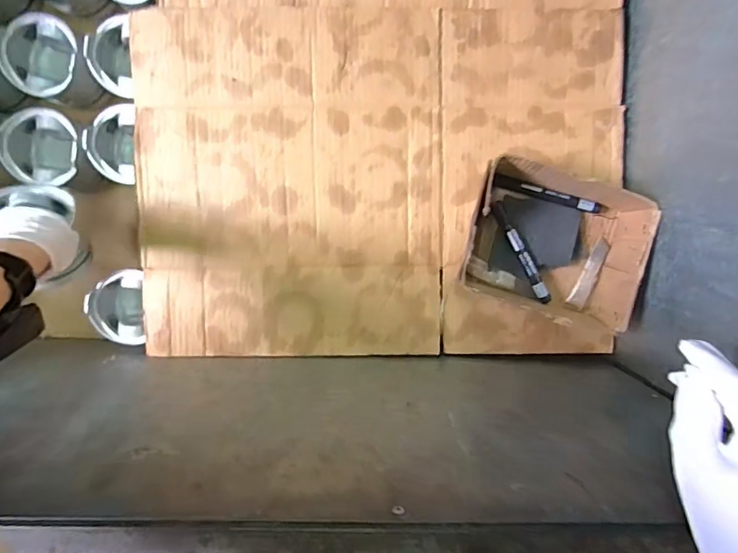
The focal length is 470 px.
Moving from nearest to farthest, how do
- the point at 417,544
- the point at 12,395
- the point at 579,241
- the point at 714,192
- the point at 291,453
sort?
the point at 417,544 < the point at 291,453 < the point at 714,192 < the point at 12,395 < the point at 579,241

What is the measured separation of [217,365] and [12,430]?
23.0 centimetres

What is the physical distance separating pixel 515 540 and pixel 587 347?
41.0 cm

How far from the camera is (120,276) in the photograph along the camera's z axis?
0.68m

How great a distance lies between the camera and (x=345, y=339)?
2.099ft

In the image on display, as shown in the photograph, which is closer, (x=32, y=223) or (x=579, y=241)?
(x=32, y=223)

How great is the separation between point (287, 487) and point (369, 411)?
14.0 centimetres

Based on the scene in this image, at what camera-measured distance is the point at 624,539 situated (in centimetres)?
26.6

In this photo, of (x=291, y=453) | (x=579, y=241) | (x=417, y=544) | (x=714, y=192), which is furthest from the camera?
(x=579, y=241)

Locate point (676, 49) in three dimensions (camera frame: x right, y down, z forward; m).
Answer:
(0.327, -0.242, 0.479)

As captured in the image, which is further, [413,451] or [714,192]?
[714,192]

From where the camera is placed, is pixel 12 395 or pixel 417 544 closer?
pixel 417 544

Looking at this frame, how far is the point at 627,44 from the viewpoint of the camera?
1.943 ft

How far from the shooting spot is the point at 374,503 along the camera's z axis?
29.7 cm

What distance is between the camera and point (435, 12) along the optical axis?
0.60 m

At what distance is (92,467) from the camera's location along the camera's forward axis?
1.143ft

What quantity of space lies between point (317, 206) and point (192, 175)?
0.548 ft

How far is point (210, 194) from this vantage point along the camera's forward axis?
25.26 inches

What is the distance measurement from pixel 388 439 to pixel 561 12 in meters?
0.56

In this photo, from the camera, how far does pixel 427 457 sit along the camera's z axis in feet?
1.17

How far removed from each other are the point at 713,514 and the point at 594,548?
2.65 inches

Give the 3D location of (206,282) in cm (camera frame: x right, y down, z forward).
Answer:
(-21.6, 0.8, 65.4)

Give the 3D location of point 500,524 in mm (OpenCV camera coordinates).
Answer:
(78, 146, 273)
